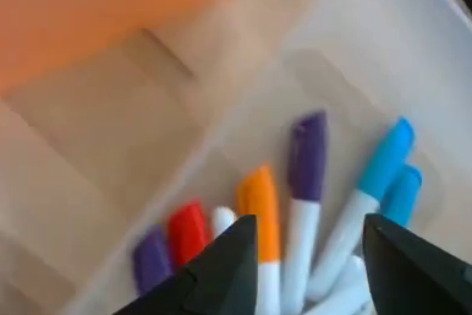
Q1. In a left-right flipped copy of this picture, which side would the blue-capped marker seen at (393, 151) be on relative to the red-capped marker seen at (188, 231), left or right?
A1. Left

Q2. Which of right or left would make the claim 'the red-capped marker seen at (188, 231) isn't on the gripper's ___' a lie, judging by the camera view?
A2. Left

Q3. If someone viewed this photo upside down, would the red-capped marker seen at (188, 231) look lower than the blue-capped marker seen at (393, 151) to them?
A3. No

Q4. Would the blue-capped marker seen at (393, 151) get closer to the centre if the camera's view shifted left?
A4. No

